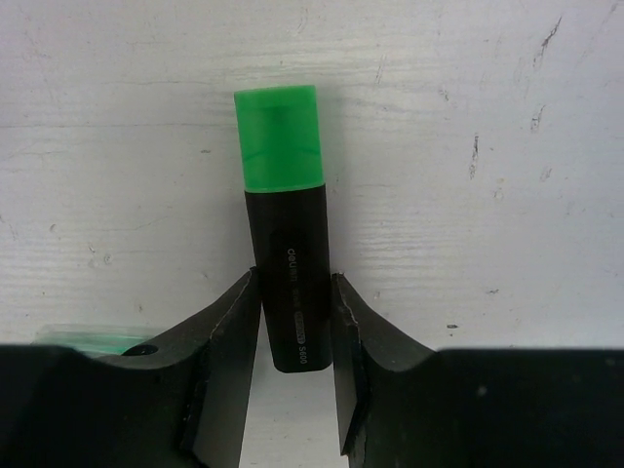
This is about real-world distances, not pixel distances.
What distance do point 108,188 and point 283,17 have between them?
0.282ft

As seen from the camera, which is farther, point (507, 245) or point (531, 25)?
point (507, 245)

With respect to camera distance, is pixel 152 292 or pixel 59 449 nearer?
pixel 59 449

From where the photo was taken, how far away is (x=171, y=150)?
13.6 centimetres

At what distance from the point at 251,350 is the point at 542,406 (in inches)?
3.96

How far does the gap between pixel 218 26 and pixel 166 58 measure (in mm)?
20

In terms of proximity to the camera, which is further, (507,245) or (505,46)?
(507,245)

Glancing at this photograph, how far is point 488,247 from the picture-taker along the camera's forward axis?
0.149 m

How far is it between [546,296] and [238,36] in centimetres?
15.4

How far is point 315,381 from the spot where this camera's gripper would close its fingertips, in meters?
0.049

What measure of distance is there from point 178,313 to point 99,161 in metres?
0.065

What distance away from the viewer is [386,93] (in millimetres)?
132

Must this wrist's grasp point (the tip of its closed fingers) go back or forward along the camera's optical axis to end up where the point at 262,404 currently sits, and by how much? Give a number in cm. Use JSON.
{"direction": "forward", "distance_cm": 1.9}

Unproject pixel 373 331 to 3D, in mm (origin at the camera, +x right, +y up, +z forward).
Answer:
(14, -21, 88)

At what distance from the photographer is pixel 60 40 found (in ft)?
0.408

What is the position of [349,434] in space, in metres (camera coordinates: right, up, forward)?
(0.008, -0.042, 0.082)

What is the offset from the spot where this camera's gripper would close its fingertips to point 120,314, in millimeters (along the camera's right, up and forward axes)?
(-72, -14, 5)

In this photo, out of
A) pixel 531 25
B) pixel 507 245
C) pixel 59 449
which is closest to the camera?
pixel 59 449

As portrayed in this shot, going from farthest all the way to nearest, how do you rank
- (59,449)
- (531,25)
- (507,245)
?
(507,245)
(531,25)
(59,449)

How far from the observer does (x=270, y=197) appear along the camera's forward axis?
12.4cm

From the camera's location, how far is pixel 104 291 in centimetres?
15.1

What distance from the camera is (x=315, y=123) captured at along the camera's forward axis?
0.123 meters

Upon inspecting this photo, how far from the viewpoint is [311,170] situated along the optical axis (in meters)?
0.125

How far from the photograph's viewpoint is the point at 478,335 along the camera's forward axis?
0.527ft

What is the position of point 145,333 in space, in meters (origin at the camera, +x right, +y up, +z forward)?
(-0.069, -0.039, 0.157)

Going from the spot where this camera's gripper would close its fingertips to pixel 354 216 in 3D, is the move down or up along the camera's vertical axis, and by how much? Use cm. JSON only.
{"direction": "up", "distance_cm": 2.5}

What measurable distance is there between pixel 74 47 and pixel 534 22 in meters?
0.153
